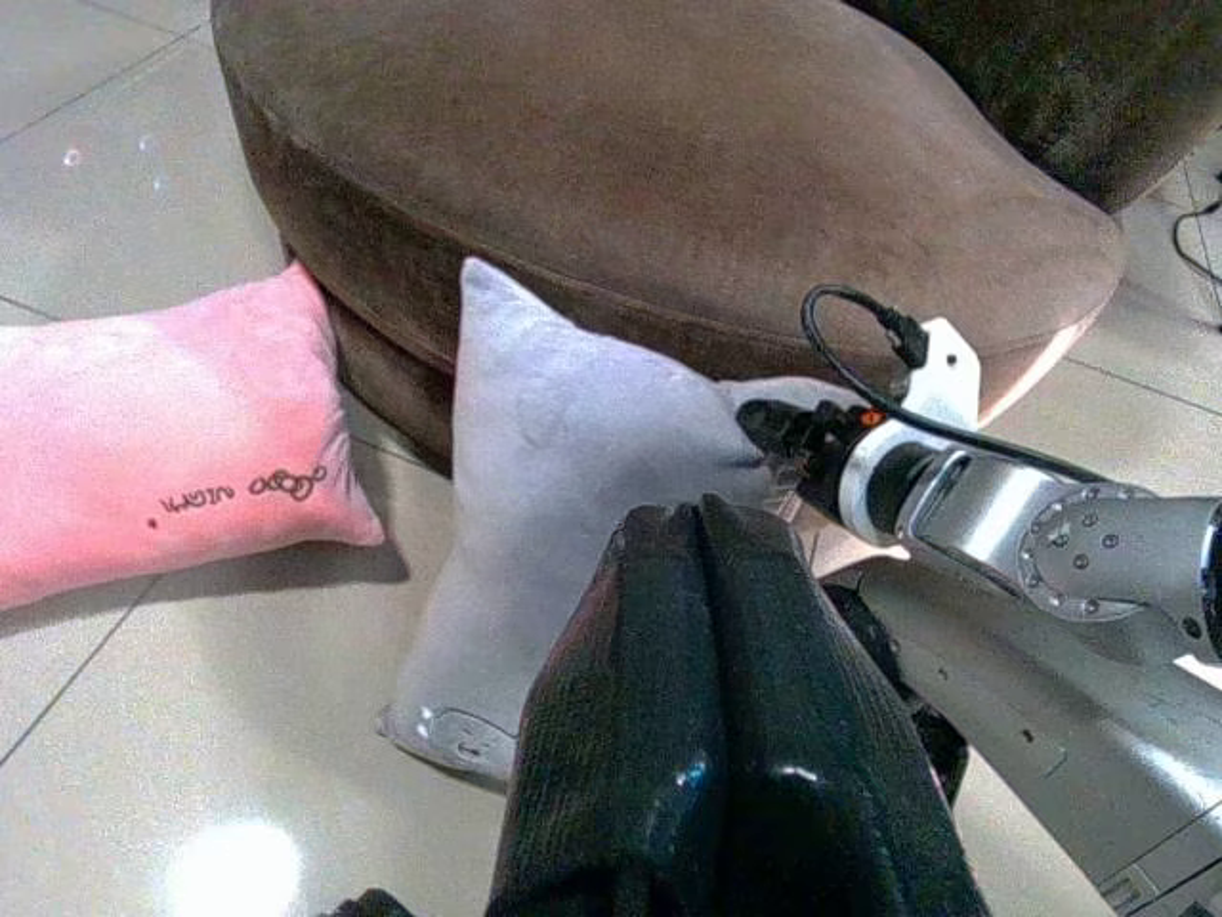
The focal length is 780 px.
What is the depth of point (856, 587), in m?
0.440
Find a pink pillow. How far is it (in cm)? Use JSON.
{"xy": [176, 438], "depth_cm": 58.3}
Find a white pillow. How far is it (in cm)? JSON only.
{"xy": [583, 428], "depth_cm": 43.8}
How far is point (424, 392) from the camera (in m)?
0.652
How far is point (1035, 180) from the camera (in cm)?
60.0
